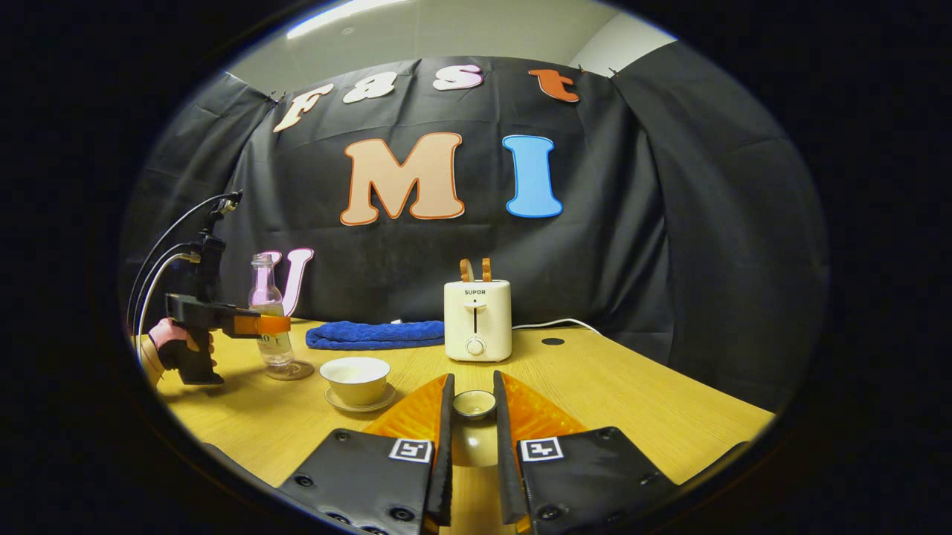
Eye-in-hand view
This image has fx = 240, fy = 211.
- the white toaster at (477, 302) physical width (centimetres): 13
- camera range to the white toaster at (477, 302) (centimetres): 42
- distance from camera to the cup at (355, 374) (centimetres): 25
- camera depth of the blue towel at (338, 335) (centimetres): 47
